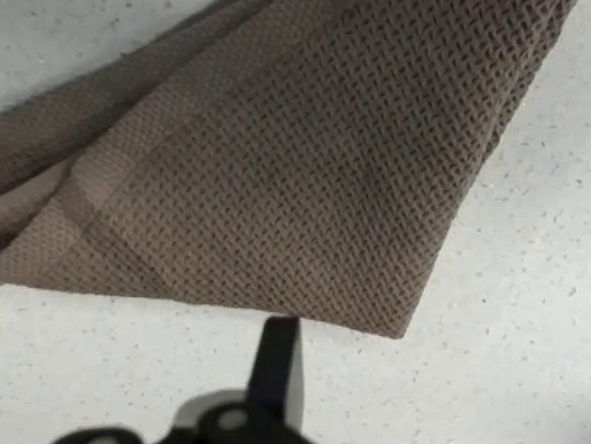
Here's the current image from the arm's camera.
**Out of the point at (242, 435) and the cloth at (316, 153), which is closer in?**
point at (242, 435)

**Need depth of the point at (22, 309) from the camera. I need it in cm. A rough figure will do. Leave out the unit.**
38

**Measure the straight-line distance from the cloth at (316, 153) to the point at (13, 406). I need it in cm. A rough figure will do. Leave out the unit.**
23

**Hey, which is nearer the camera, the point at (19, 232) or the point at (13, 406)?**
point at (19, 232)

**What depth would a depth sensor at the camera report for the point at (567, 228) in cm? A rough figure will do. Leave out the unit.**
35

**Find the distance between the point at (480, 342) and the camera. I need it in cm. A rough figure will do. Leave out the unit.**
40

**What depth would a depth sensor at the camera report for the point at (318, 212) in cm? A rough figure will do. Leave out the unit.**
33

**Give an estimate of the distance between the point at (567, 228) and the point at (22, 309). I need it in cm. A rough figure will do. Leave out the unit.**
27

